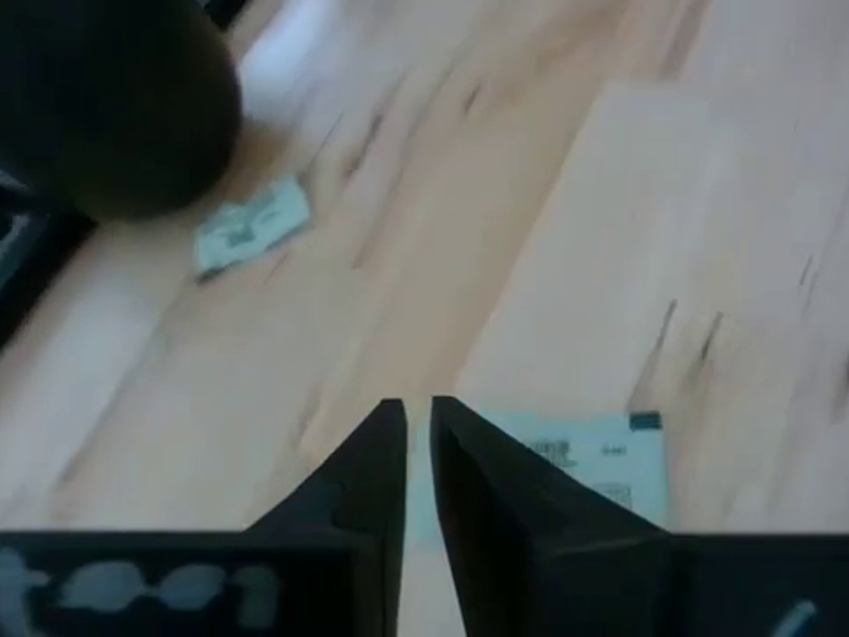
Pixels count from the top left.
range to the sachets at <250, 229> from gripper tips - 14.3 cm
